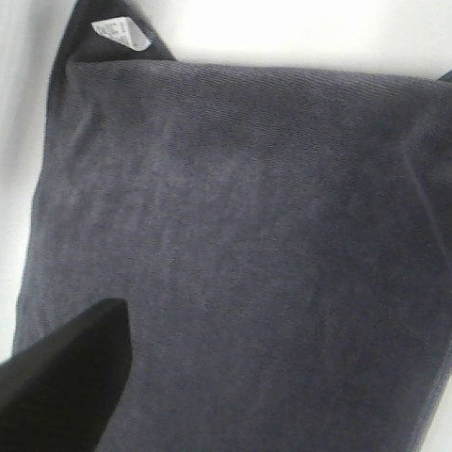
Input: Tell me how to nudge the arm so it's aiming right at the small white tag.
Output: Left 110 millimeters, up 71 millimeters.
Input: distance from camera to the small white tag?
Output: About 311 millimeters.
